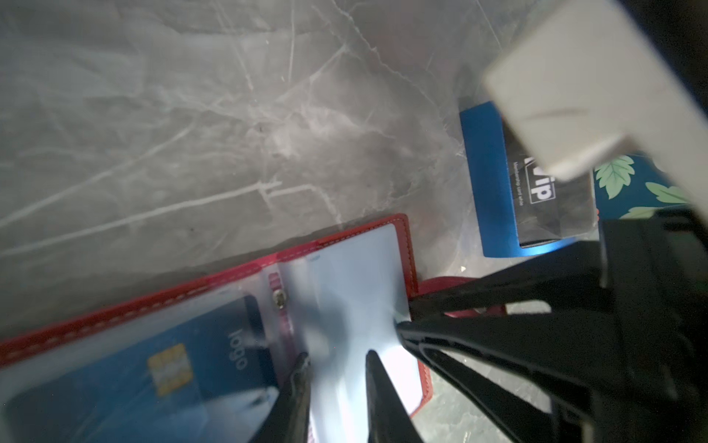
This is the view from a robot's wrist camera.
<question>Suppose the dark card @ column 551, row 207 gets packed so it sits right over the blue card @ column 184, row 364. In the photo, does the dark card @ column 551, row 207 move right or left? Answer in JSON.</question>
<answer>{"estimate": "left"}</answer>
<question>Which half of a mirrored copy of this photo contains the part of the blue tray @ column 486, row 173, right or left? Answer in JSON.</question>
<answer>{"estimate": "left"}</answer>
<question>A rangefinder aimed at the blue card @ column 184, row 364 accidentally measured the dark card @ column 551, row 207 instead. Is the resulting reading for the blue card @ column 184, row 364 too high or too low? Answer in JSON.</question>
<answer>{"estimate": "too high"}</answer>
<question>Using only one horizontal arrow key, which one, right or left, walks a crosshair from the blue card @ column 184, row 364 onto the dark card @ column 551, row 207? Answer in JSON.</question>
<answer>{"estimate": "right"}</answer>
